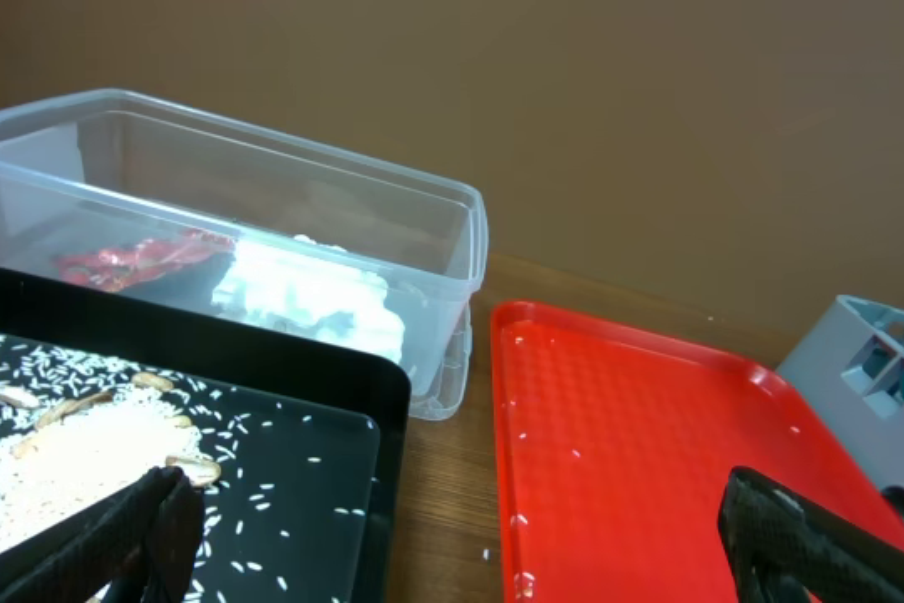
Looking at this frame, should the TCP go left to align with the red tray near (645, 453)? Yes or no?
no

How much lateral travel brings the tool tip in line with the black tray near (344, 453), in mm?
With respect to the gripper tips, the lateral displacement of the black tray near (344, 453) is 68 mm to the left.

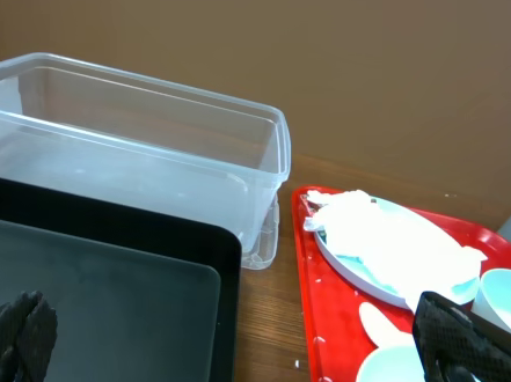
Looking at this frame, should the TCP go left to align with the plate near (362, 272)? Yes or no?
no

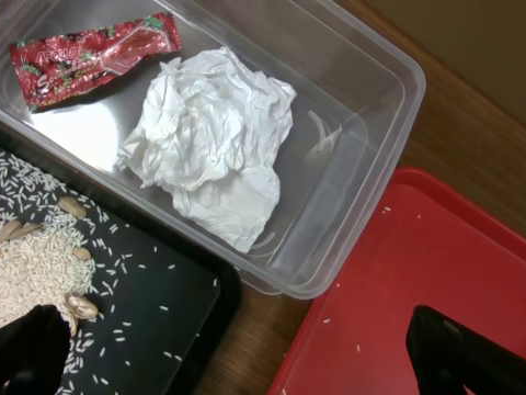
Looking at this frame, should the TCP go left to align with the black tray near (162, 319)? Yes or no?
yes

